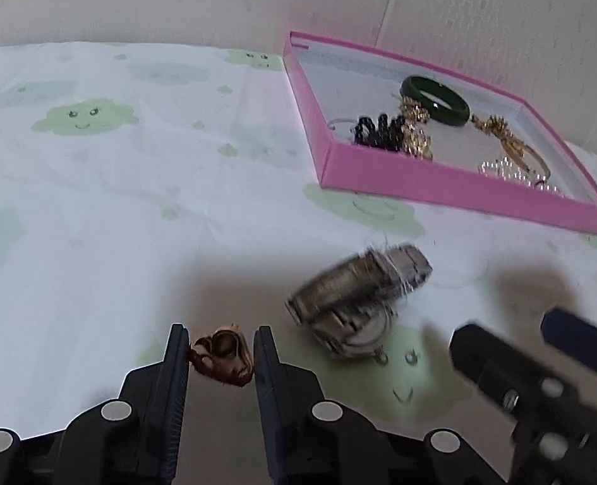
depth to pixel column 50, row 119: 0.201 metres
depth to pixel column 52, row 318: 0.123 metres
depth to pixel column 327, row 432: 0.071 metres
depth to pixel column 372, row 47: 0.335 metres
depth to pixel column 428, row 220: 0.221 metres
